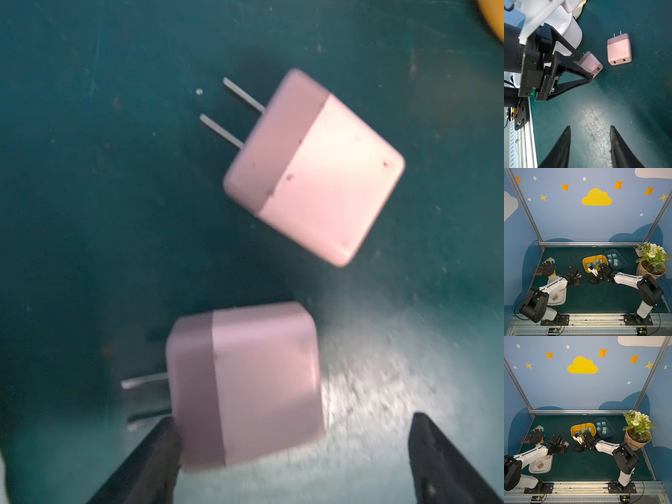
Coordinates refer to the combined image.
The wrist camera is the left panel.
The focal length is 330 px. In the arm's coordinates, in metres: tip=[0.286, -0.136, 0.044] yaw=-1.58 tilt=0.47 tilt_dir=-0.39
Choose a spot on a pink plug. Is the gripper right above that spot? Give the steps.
Pink plug: at (241, 384)
Where the gripper would land: (291, 400)
Offset right in the picture ≈ -0.015 m
Offset up in the picture ≈ 0.006 m
Picture right, in the arm's axes = (cos(yaw), sin(yaw)) = (cos(-1.58), sin(-1.58)) = (-0.009, -1.000)
Picture up, in the arm's axes = (-sin(yaw), cos(yaw)) = (1.000, -0.009)
Move = offset right · picture right + offset up · picture up = -0.015 · (-0.009, -1.000) + 0.006 · (1.000, -0.009) = (0.006, 0.015) m
Goal = tip + move = (0.286, -0.136) + (0.006, 0.015) = (0.292, -0.121) m
Length of the move = √(0.006² + 0.015²) = 0.016 m
Lined up (within 0.02 m)? 0.016 < 0.02, so yes
